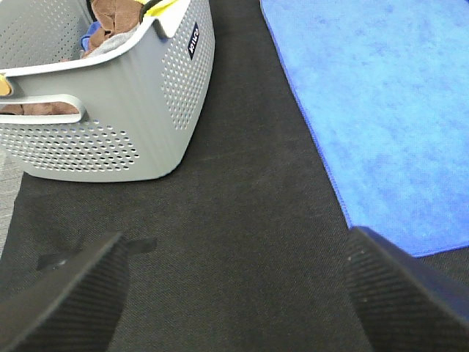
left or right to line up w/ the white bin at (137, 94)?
Left.
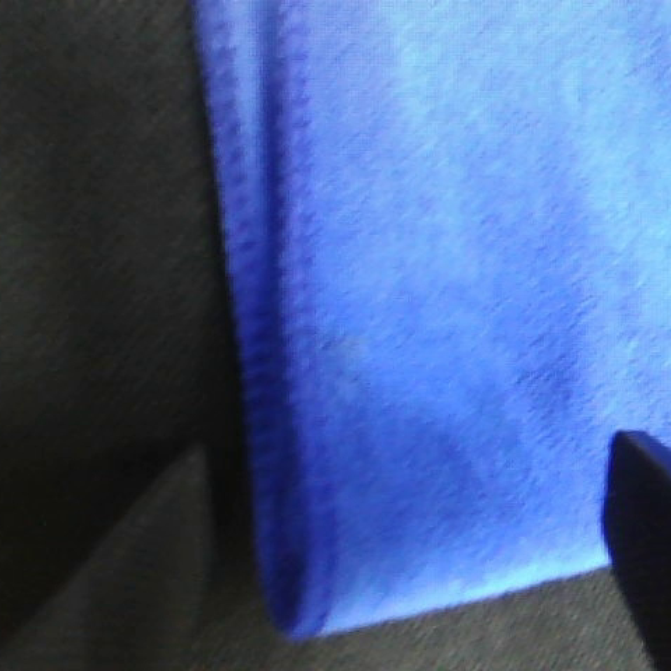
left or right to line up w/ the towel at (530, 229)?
Right.
